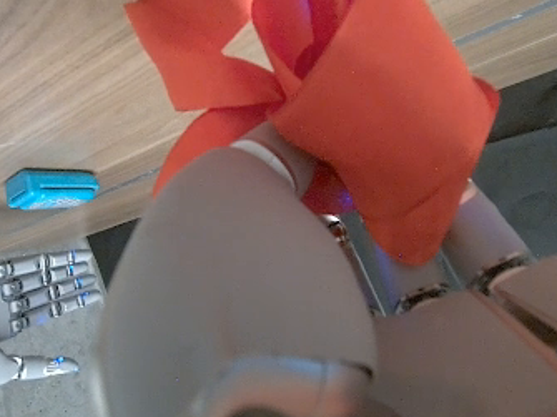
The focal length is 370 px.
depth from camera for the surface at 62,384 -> Around 86.8 cm.
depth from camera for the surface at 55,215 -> Around 58.5 cm.
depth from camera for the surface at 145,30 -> Around 17.3 cm.
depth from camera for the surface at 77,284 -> Around 48.3 cm.
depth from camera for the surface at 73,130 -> Around 30.6 cm.
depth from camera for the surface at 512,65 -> Around 47.8 cm.
